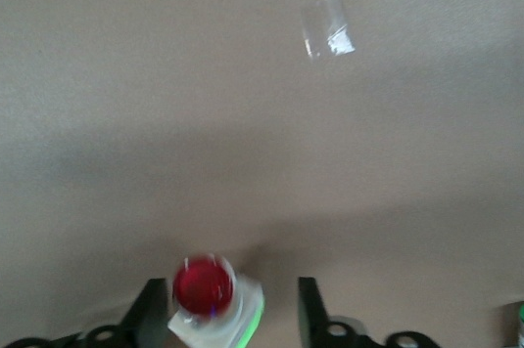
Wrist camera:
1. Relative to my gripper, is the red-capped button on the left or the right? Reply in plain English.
My answer: left.
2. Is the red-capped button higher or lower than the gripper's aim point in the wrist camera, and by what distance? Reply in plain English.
0.2 centimeters up.
